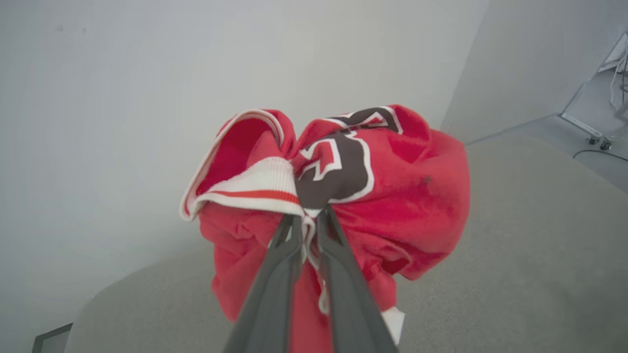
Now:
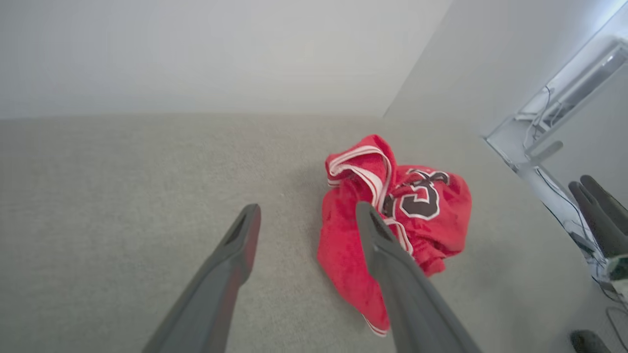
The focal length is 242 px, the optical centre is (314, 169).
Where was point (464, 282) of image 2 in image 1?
out of view
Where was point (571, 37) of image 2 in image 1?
out of view
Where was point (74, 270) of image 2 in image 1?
out of view
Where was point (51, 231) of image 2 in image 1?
out of view
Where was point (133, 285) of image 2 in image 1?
out of view
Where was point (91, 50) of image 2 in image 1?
[179, 184]
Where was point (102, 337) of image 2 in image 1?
out of view
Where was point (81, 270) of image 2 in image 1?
out of view
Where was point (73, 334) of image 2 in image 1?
out of view
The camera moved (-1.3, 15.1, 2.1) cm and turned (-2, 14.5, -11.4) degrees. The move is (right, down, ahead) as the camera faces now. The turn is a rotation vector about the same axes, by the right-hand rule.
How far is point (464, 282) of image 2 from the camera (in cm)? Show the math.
Match in image 1: out of view, so can't triangulate
Depth ≈ 32.9 cm
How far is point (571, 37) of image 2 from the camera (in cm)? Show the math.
Match in image 1: out of view, so can't triangulate
Depth ≈ 95.7 cm
